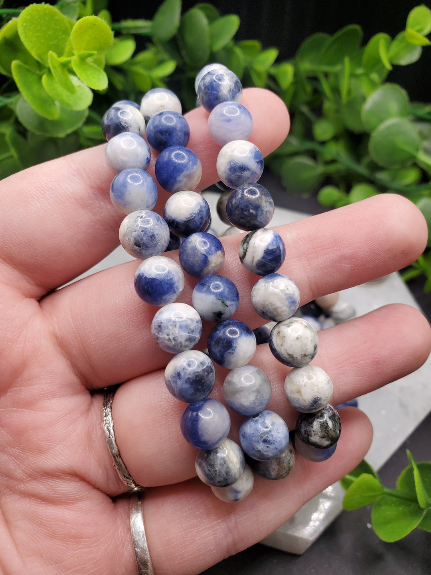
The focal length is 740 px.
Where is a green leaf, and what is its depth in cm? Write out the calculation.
Position in the image: (49, 125)
Edges: (16, 115), (82, 124)
Size in pixels = sqrt((82 - 16)^2 + (124 - 115)^2) = 67 px
True size: about 1.3 cm
Distance from the camera = focal length * true size / size in pixels = 740 * 1.3 / 67 = 14.4 cm
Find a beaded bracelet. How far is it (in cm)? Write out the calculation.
Position in the image: (216, 288)
Edges: (161, 88), (271, 478)
Size in pixels = sqrt((271 - 161)^2 + (478 - 88)^2) = 405 px
True size: about 6.9 cm
Distance from the camera = focal length * true size / size in pixels = 740 * 6.9 / 405 = 12.6 cm
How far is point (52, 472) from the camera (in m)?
0.133
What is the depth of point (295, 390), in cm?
12.4
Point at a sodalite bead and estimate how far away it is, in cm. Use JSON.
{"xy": [190, 376], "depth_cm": 12.0}
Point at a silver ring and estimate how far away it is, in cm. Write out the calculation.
Position in the image: (113, 444)
Edges: (106, 389), (129, 490)
Size in pixels = sqrt((129 - 106)^2 + (490 - 389)^2) = 104 px
True size: about 1.9 cm
Distance from the camera = focal length * true size / size in pixels = 740 * 1.9 / 104 = 13.5 cm
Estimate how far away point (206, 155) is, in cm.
14.4
